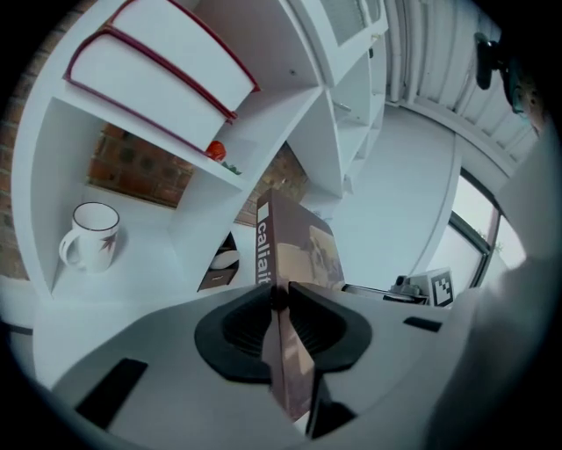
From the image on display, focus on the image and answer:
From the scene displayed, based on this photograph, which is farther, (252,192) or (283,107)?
(252,192)

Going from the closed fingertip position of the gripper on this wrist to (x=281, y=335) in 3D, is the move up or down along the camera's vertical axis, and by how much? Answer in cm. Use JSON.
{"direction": "down", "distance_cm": 5.1}

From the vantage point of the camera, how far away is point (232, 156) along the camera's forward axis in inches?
9.19

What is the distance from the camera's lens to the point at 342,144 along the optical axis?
538 mm

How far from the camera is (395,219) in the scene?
2.751ft

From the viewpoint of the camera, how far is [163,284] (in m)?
0.193

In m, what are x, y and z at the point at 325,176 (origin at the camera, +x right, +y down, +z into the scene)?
(0.228, -0.233, 0.632)

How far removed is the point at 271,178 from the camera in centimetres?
67.1

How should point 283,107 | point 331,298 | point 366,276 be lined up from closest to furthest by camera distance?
point 331,298
point 283,107
point 366,276

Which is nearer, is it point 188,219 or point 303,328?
point 303,328

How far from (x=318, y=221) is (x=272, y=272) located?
111mm

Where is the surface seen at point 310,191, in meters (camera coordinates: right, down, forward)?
(0.209, -0.214, 0.891)

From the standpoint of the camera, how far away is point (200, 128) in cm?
10.8

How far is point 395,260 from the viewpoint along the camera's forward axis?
78.6 cm

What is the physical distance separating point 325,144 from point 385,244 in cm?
90.2

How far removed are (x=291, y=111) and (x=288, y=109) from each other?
0.011 metres

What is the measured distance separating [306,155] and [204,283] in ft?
1.920

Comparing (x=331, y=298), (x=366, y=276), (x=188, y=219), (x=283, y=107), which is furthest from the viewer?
(x=366, y=276)

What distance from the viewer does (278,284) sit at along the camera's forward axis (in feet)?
0.370

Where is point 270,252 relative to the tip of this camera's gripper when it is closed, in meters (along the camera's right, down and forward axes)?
(-0.018, -0.024, 0.016)

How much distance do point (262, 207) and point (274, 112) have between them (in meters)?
0.201

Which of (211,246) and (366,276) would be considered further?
(366,276)

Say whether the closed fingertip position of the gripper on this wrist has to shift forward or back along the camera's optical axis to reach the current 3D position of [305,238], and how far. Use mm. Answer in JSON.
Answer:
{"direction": "forward", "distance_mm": 40}

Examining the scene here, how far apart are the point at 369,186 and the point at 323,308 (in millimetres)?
1215

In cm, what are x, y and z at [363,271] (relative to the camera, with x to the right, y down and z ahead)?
(64.3, 38.2, 89.8)

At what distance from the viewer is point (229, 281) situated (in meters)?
0.322

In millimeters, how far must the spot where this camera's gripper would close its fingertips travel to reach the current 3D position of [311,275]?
36
